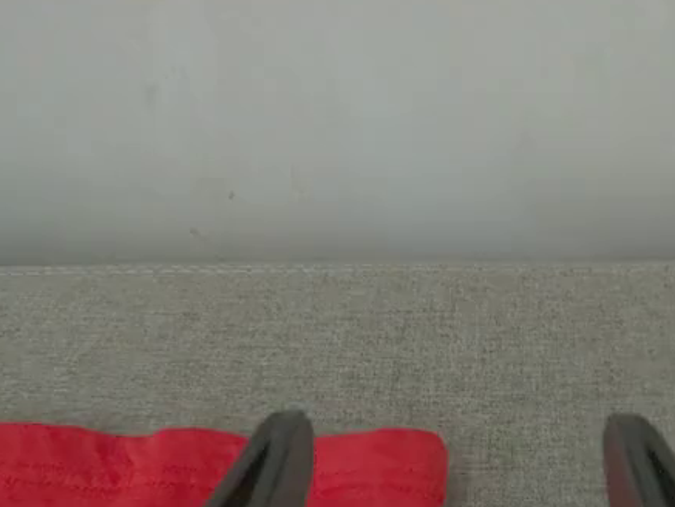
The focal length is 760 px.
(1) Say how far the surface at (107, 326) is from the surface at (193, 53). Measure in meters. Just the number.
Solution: 0.11
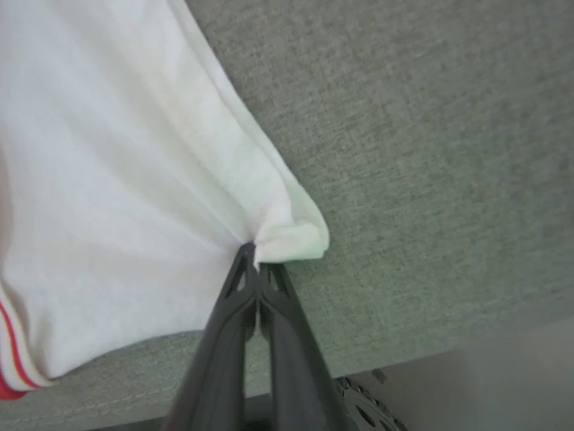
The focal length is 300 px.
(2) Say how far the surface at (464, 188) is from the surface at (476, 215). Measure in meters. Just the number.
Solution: 0.01
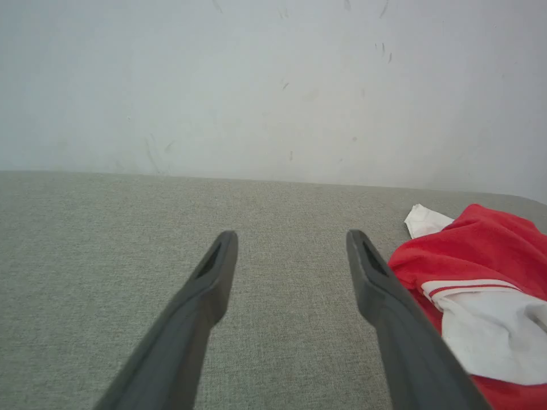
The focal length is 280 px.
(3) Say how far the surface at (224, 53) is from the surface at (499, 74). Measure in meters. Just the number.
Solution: 0.54
